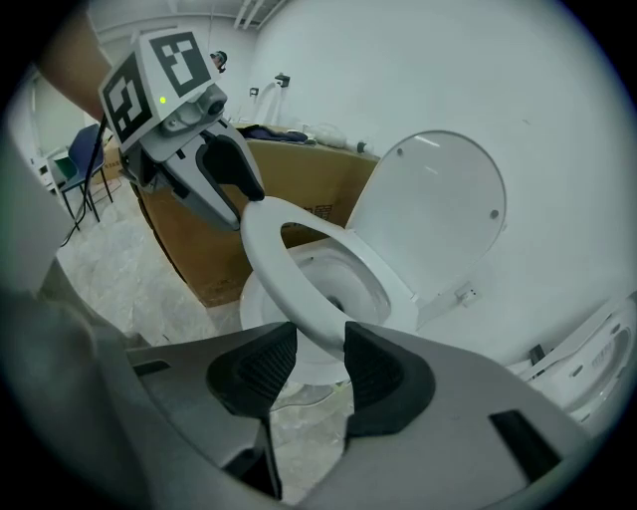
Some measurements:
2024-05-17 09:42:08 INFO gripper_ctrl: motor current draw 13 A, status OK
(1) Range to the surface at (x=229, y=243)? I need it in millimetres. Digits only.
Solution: 429
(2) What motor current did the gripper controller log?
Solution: 13 A
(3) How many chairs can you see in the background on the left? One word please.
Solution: One
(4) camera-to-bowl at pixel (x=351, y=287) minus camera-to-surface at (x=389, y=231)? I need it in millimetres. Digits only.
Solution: 106
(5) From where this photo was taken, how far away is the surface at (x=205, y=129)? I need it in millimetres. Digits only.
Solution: 108
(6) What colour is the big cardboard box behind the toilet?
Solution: The cardboard box is brown.
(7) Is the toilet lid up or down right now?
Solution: The toilet lid is up, leaning back towards the wall.
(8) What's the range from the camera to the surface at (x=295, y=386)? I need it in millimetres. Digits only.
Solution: 454
